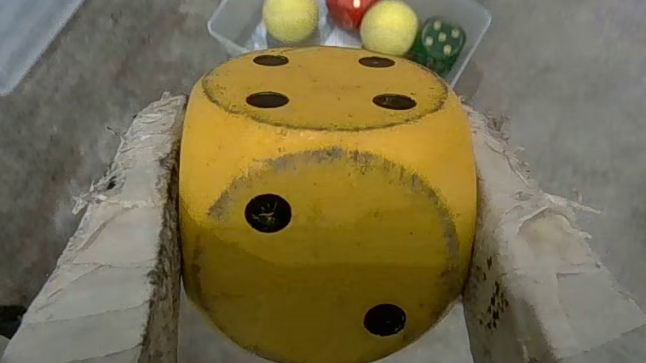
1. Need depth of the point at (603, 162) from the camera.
0.653 metres.
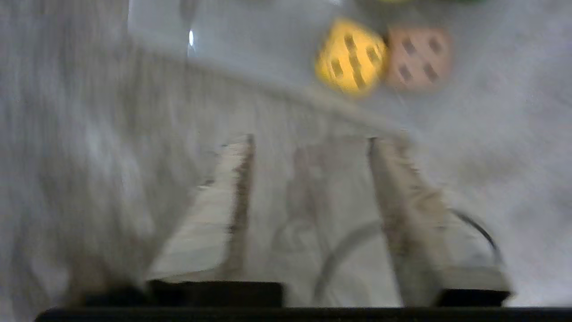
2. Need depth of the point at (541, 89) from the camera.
0.305 metres.
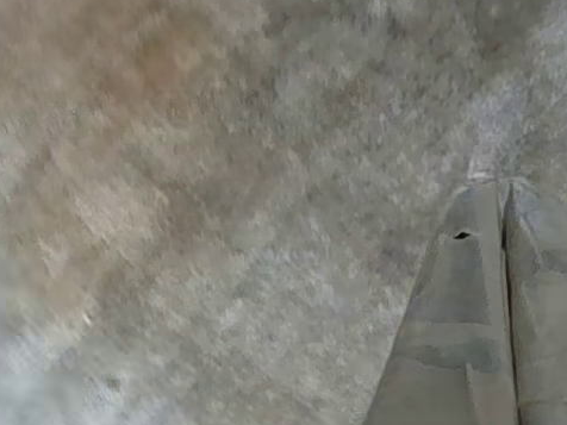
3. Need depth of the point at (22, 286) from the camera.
0.579 metres.
